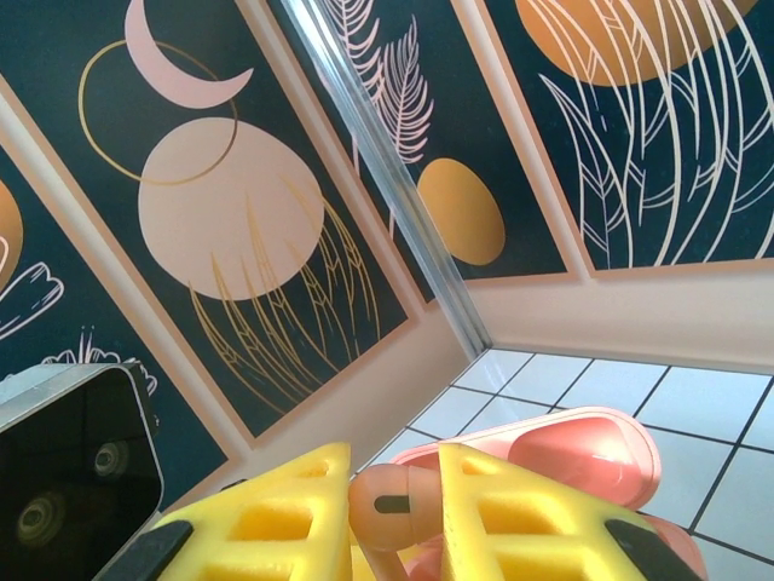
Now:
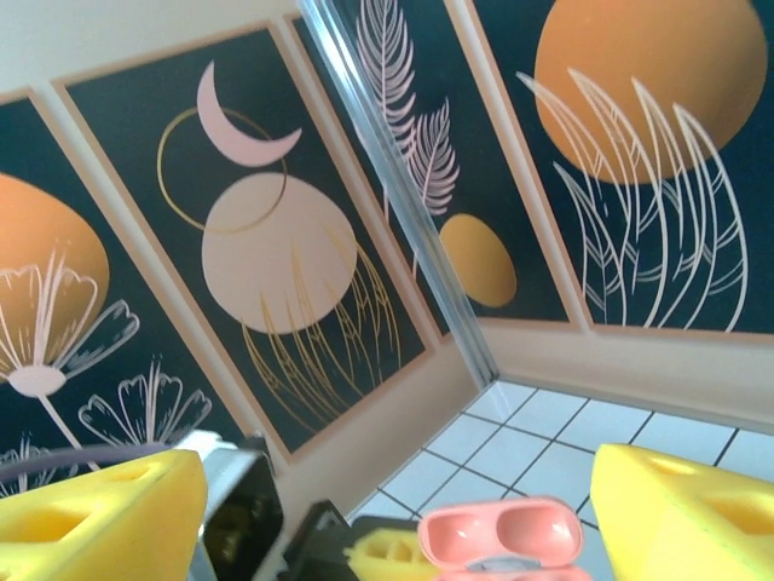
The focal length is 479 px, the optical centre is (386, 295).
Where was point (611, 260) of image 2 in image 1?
[612, 188]
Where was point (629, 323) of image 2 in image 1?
[637, 264]
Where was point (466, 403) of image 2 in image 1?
[455, 375]
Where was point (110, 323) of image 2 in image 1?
[26, 289]
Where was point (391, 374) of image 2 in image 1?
[369, 346]
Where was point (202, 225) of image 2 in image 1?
[138, 176]
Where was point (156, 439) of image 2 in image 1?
hidden
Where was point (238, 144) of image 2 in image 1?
[178, 83]
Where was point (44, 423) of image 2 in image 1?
out of view
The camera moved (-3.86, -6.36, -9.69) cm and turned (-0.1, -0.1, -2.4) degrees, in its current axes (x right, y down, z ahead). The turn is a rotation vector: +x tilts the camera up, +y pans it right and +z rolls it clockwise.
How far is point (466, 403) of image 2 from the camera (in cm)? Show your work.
In image 1: (455, 375)
Lens distortion: small
Without the rotation = (455, 375) rotated by (0.1, 0.1, 2.4) degrees = (452, 377)
Shift in y = 377 − 403 = -26 px
Pixels from centre = 377 − 295 = 82 px
Depth = (focal length × move down − pixels from centre × move ahead) ÷ shift = (479 × (-6.36) − 82 × (-9.69)) ÷ (-26) = (-3046.44 − (-794.58)) ÷ (-26) = -2251.86 ÷ (-26) = 86.6 cm
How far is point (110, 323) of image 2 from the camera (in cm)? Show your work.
In image 1: (26, 289)
Lens distortion: small
Without the rotation = (26, 289) rotated by (0.1, 0.1, 2.4) degrees = (28, 273)
Shift in x = 28 − 110 = -82 px
Pixels from centre = 28 − 386 = -358 px
Depth = (focal length × move right − pixels from centre × move ahead) ÷ shift = (479 × (-3.86) − (-358) × (-9.69)) ÷ (-82) = (-1848.94 − 3469.02) ÷ (-82) = -5317.96 ÷ (-82) = 64.9 cm
